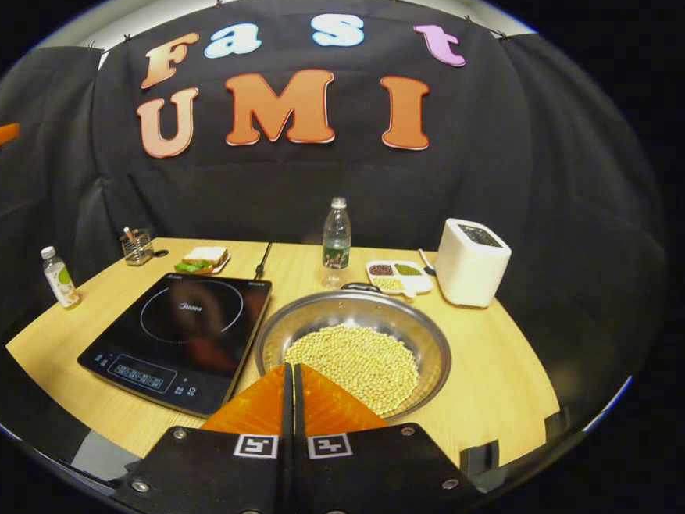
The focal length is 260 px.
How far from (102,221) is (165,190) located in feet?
1.06

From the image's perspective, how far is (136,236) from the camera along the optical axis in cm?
51.0

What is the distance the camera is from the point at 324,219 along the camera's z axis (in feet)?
2.65

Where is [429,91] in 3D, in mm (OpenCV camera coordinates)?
(332, -613, 626)

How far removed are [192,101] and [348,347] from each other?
0.91 meters

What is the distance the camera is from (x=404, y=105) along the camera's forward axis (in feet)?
2.14

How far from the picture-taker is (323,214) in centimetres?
79.9

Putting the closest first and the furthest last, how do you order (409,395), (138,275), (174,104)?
(409,395) → (138,275) → (174,104)

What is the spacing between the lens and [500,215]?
79.0cm

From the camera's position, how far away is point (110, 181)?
2.080 ft

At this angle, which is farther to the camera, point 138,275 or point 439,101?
point 439,101

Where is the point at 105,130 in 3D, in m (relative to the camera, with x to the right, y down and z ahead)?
(-0.906, -0.607, 0.535)

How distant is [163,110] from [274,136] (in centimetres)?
44.8

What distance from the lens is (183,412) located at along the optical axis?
0.642 feet

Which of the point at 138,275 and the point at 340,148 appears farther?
the point at 340,148

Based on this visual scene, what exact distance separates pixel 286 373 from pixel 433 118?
2.869 feet

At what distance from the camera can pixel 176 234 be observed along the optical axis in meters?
0.79

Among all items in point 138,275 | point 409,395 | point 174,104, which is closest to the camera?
point 409,395

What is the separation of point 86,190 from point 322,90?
944mm

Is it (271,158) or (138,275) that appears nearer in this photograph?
(138,275)

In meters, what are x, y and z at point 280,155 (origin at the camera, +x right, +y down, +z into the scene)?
(-0.175, -0.356, 0.694)

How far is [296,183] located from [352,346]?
59.2 cm

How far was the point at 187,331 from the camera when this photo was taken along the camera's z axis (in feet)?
0.93
